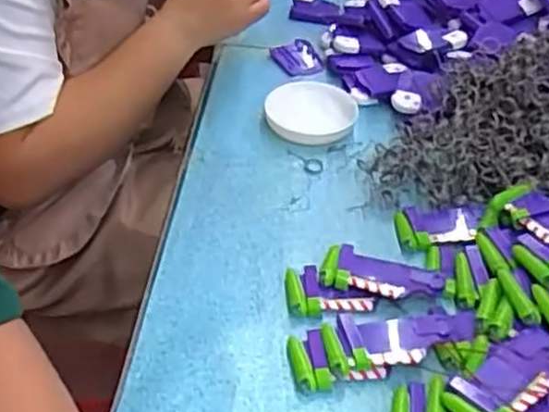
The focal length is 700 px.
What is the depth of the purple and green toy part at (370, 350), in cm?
49.6
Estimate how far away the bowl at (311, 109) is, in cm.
72.1
